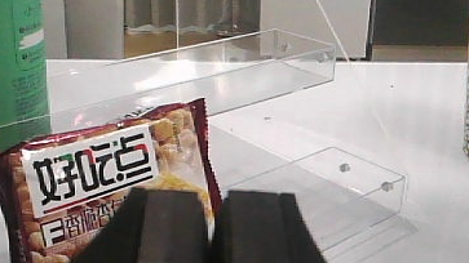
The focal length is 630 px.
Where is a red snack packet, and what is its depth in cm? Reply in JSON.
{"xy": [61, 185], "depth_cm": 34.9}
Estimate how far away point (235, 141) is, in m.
0.67
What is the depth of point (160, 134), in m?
0.39
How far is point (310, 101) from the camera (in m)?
0.78
